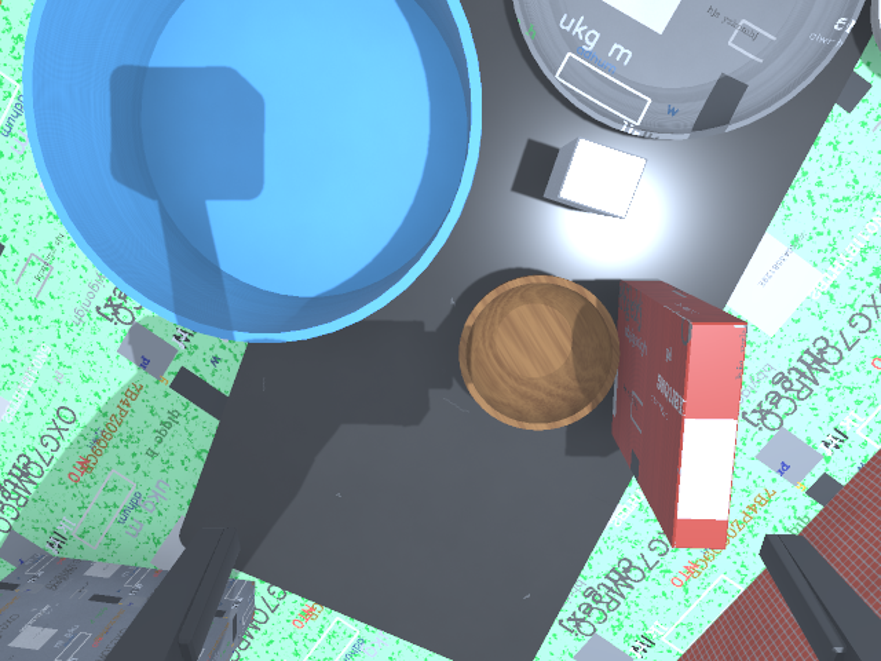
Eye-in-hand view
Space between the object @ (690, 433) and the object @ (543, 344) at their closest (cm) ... 0.5 centimeters
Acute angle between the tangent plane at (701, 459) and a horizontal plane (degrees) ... 0 degrees
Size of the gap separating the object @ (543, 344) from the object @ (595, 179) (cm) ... 3.5 centimeters
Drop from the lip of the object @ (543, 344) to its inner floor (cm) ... 3.1 centimeters
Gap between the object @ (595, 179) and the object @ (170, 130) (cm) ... 3.7 centimeters
